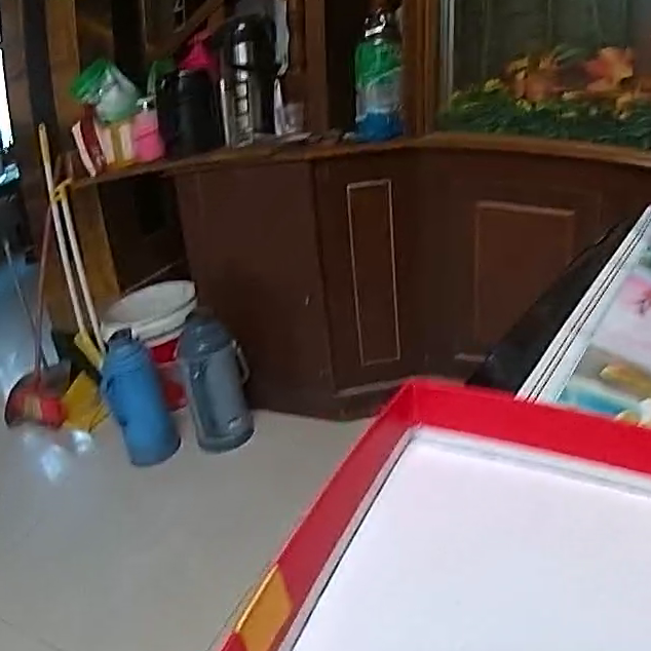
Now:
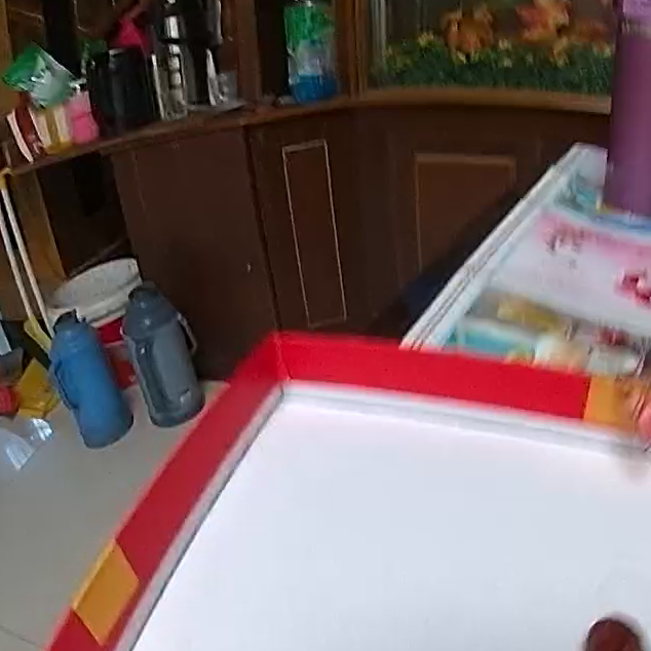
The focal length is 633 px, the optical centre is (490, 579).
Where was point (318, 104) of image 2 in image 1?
[384, 143]
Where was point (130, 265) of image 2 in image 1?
[187, 288]
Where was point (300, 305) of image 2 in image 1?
[354, 342]
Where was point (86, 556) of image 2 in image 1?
[128, 573]
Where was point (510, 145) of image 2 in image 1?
[572, 197]
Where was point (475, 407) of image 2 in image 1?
[597, 465]
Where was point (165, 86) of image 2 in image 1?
[232, 112]
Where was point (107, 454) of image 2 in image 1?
[152, 474]
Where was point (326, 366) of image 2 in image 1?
[456, 414]
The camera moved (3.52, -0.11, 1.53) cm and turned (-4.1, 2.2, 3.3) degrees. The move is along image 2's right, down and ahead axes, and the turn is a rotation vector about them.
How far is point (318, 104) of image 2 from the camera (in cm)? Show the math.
Same point in image 1: (384, 143)
Lens distortion: too large to triangulate
Depth ≈ 99.0 cm
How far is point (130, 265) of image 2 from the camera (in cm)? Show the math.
Same point in image 1: (187, 288)
Lens distortion: too large to triangulate
Depth ≈ 132.1 cm
